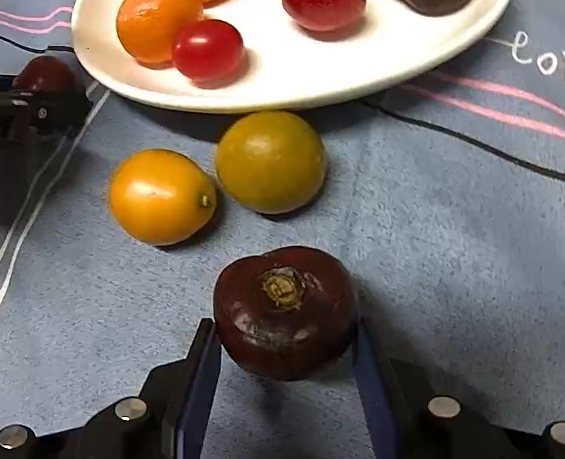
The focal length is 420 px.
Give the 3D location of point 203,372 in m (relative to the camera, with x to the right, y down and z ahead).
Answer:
(-0.019, 0.034, 0.095)

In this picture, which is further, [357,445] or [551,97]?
[551,97]

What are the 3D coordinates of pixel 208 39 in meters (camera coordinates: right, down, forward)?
(-0.032, -0.082, 0.165)

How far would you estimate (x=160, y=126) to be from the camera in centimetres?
19.3

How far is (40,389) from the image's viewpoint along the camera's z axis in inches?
5.95

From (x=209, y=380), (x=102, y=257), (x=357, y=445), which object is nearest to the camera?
(x=209, y=380)

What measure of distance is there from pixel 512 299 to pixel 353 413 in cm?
6.9

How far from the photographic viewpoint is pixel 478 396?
12.2 centimetres

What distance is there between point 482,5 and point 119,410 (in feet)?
0.679

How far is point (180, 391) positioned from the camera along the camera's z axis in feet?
0.272

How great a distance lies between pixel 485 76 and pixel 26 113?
0.212 meters

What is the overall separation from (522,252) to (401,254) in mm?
48

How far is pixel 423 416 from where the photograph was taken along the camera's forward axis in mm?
74

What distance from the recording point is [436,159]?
156mm

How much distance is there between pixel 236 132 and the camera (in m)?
0.145

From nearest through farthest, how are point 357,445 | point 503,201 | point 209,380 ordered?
point 209,380
point 357,445
point 503,201

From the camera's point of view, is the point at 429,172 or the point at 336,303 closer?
the point at 336,303

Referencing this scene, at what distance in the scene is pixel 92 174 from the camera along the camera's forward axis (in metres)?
0.191

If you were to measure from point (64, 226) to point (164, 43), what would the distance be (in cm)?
10.0

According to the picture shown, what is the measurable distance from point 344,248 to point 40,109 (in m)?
0.159

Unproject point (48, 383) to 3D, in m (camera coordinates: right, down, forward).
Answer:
(-0.102, 0.067, 0.152)

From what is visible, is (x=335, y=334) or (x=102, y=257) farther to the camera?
(x=102, y=257)

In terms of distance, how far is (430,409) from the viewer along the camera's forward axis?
0.242ft
